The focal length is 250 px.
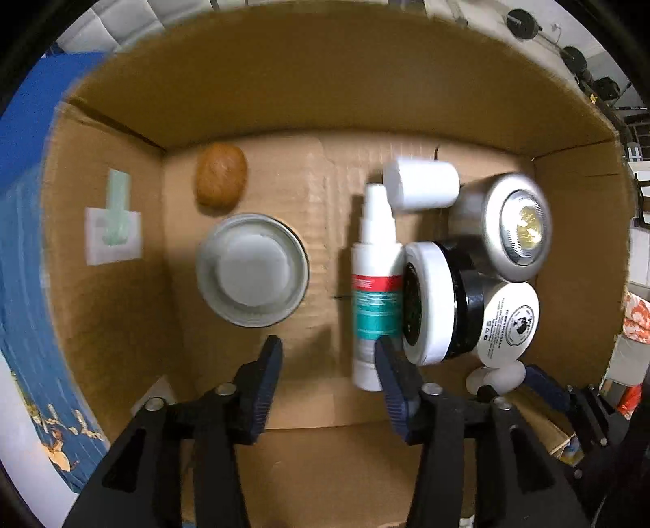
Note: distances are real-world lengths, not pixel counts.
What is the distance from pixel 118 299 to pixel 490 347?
21.9cm

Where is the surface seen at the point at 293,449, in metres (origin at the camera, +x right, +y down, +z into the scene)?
(-0.026, 0.140, 0.163)

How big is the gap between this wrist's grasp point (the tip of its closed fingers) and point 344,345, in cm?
3.5

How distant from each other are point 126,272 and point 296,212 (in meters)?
0.109

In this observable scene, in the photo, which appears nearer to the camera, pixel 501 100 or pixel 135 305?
pixel 501 100

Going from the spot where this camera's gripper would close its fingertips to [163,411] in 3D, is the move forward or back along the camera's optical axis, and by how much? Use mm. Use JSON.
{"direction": "back", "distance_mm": 72}

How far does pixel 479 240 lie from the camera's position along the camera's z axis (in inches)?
4.39

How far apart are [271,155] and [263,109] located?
3.3 centimetres

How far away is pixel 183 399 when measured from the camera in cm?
15.2

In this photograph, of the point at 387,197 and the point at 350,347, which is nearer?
the point at 387,197

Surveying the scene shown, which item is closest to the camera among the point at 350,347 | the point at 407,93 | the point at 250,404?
the point at 250,404

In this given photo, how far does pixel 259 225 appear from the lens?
0.119 m

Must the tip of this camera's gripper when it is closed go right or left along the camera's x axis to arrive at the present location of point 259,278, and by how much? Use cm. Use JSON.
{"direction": "left", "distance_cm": 3.4}

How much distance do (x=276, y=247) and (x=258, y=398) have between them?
74 millimetres

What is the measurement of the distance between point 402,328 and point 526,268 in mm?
80

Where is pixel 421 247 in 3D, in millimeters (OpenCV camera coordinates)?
(46, -14, 115)

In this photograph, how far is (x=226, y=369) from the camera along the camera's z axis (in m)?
0.162

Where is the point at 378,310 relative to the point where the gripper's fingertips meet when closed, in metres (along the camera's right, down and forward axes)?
(0.028, -0.016, 0.000)

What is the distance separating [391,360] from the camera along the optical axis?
0.293ft

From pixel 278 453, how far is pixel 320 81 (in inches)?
9.47

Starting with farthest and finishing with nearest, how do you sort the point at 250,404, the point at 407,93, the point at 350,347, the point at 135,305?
the point at 350,347 → the point at 135,305 → the point at 407,93 → the point at 250,404

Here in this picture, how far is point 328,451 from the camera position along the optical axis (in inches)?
6.37

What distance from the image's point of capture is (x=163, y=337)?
0.142 metres

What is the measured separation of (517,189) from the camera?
96 millimetres

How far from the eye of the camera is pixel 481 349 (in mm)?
125

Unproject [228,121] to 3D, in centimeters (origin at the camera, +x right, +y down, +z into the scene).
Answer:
(-5.4, -8.5, 11.1)

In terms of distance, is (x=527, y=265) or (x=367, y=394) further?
(x=367, y=394)
